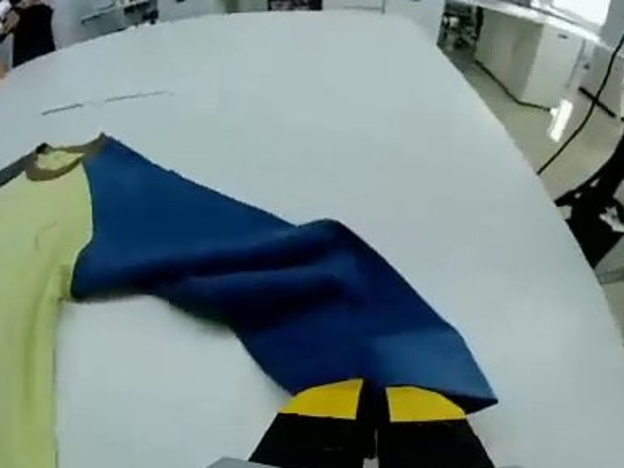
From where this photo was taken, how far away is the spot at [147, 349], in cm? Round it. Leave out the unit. 18
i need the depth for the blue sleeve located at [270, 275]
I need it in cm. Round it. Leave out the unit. 20
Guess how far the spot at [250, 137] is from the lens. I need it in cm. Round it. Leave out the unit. 33
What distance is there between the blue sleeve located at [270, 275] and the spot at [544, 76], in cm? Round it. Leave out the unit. 285
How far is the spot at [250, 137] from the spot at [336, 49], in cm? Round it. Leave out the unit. 34
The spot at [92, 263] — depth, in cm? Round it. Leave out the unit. 21
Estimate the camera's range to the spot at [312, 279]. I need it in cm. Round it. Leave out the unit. 20
